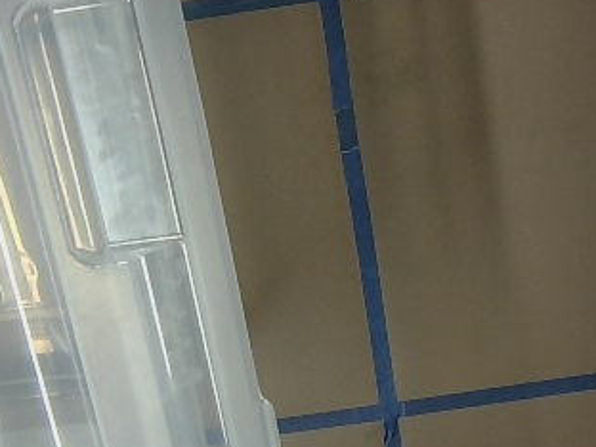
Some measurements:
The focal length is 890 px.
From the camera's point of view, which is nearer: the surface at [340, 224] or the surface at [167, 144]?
The surface at [167, 144].
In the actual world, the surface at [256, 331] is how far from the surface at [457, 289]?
Around 11.4 centimetres.
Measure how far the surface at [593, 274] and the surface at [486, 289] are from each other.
Around 6.0 centimetres.
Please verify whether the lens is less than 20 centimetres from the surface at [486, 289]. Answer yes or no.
No.
